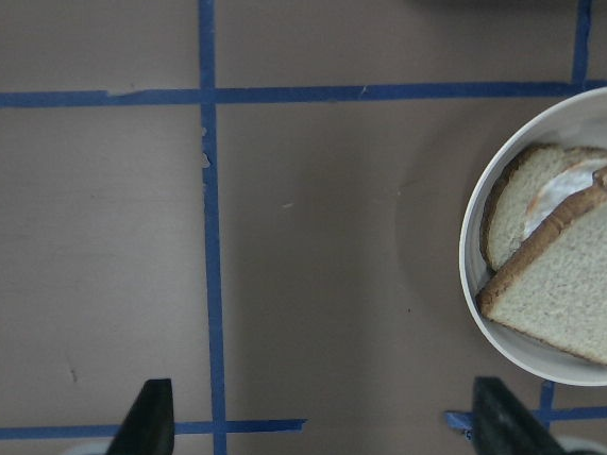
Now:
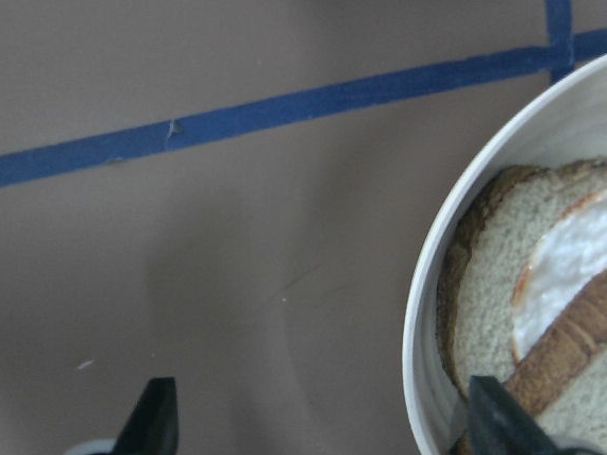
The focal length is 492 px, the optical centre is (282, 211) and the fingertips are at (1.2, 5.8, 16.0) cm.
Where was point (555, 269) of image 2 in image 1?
[552, 198]
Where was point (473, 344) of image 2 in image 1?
[500, 234]
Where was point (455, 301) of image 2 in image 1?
[494, 207]
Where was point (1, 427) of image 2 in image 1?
[235, 230]
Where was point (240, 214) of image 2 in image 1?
[386, 142]
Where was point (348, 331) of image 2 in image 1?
[429, 220]
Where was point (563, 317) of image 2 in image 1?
[551, 214]
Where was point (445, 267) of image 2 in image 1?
[493, 189]
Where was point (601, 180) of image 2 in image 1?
[586, 156]
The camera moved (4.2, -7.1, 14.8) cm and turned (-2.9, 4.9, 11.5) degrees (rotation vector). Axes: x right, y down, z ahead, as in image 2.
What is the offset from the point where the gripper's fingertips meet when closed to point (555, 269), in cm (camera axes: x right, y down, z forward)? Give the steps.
In image 1: (552, 198)
Lens distortion: small
Without the rotation = (552, 198) rotated by (2.9, -4.9, -11.5) degrees = (491, 127)
Disparity in y = 127 - 269 = -142 px
Pixels from centre = 127 - 211 = -84 px
Depth = (focal length * move down - pixels from centre * move ahead) / disparity = (492 * (-7.1) - (-84) * 14.8) / (-142) = (-3493.2 - (-1243.2)) / (-142) = -2250 / (-142) = 15.8 cm
Right of the camera = (x - centre x) * depth / focal length = (555 - 282) * 15.8 / 492 = 8.8 cm
Down from the camera = (y - centre y) * depth / focal length = (269 - 211) * 15.8 / 492 = 1.9 cm
Offset = (right, down, depth) - fingertips = (8.8, 1.9, 15.8) - (1.2, 5.8, 16.0) = (7.6, -3.9, -0.2) cm
Would the fingertips close on that exact spot? no
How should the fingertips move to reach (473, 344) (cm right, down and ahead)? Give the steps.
In image 1: (500, 234)
Lens distortion: small
Without the rotation = (500, 234) rotated by (2.9, -4.9, -11.5) degrees = (450, 171)
Disparity in y = 171 - 344 = -173 px
Pixels from centre = 171 - 211 = -40 px
Depth = (focal length * move down - pixels from centre * move ahead) / disparity = (492 * (-7.1) - (-40) * 14.8) / (-173) = (-3493.2 - (-592)) / (-173) = -2901.2 / (-173) = 16.8 cm
Right of the camera = (x - centre x) * depth / focal length = (473 - 282) * 16.8 / 492 = 6.5 cm
Down from the camera = (y - centre y) * depth / focal length = (344 - 211) * 16.8 / 492 = 4.5 cm
Offset = (right, down, depth) - fingertips = (6.5, 4.5, 16.8) - (1.2, 5.8, 16.0) = (5.3, -1.3, 0.8) cm
Would the fingertips close on that exact spot? no
